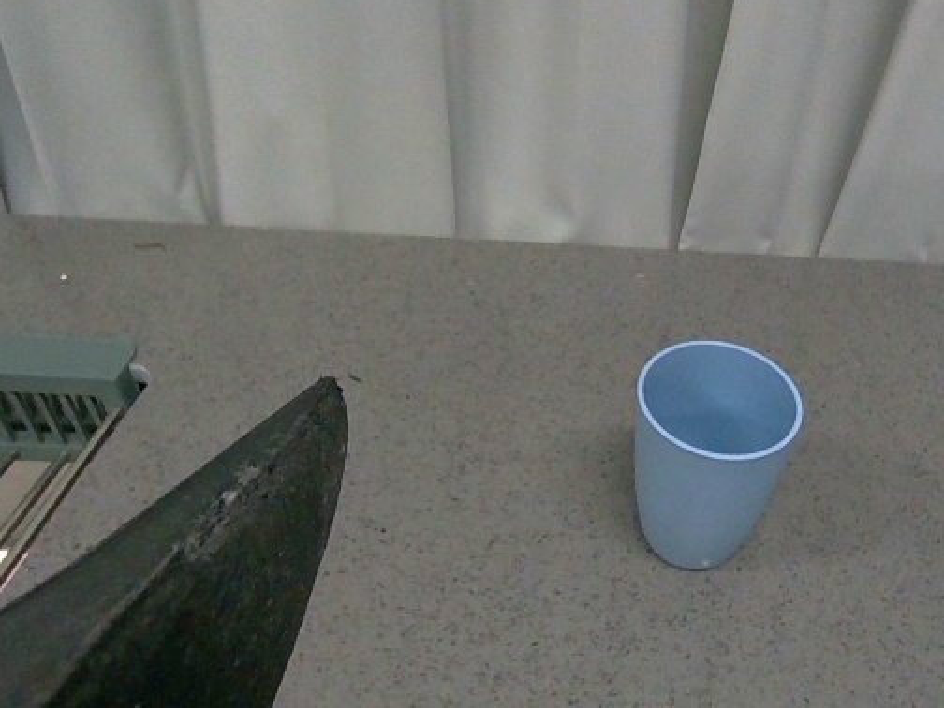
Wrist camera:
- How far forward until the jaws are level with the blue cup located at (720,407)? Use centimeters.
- About 23.4 cm.
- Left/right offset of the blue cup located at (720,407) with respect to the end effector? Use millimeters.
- About 64 mm right, I think.
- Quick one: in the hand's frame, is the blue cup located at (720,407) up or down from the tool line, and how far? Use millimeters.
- Move 199 mm down.
